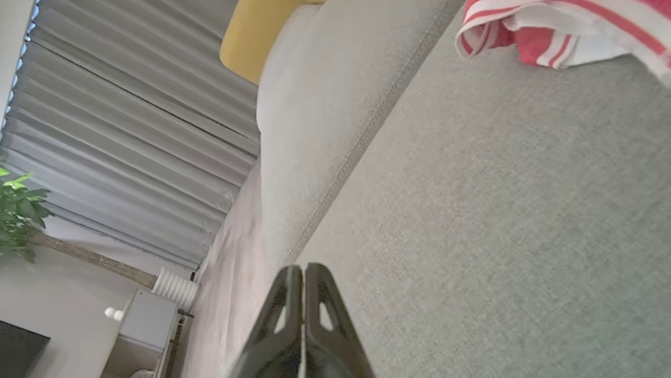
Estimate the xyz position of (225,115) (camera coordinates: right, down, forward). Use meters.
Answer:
(-0.956, -0.628, 3.694)

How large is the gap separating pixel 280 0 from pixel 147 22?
52.86 inches

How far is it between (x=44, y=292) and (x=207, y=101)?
78.35 inches

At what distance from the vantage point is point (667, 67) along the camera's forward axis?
152 millimetres

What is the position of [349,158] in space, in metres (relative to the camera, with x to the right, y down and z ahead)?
(0.019, -0.041, 0.609)

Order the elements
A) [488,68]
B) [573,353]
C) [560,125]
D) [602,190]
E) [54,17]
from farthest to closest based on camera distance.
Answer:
[54,17] → [488,68] → [560,125] → [602,190] → [573,353]

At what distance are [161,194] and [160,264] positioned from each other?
2.163 ft

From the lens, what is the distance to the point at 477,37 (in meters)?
0.260

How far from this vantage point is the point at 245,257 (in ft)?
8.022

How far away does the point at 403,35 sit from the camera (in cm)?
60.4

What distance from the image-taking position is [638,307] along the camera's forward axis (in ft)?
0.471

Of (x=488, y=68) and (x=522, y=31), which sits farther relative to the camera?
(x=488, y=68)

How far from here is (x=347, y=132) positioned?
625 mm

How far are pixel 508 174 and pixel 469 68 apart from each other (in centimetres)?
12.2

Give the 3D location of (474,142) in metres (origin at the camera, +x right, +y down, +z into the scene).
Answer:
(0.081, -0.026, 0.261)

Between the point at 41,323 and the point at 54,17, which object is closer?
the point at 41,323

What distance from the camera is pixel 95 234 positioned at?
3.827 meters

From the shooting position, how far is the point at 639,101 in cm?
18.2

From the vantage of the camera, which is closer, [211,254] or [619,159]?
[619,159]

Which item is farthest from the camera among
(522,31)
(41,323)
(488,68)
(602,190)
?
(41,323)

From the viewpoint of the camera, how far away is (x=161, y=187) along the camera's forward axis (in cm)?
380.0

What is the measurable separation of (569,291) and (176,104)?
149.47 inches

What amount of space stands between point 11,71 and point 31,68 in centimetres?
14.4
